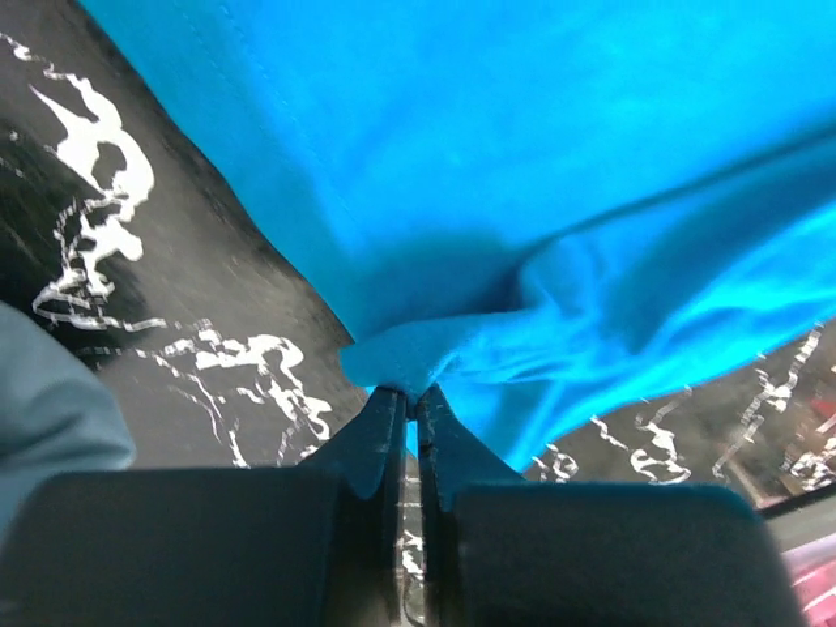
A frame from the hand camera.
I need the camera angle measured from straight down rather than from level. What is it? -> 45 degrees
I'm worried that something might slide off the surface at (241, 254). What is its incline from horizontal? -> 0 degrees
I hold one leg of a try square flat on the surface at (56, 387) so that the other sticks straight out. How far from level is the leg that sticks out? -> 42 degrees
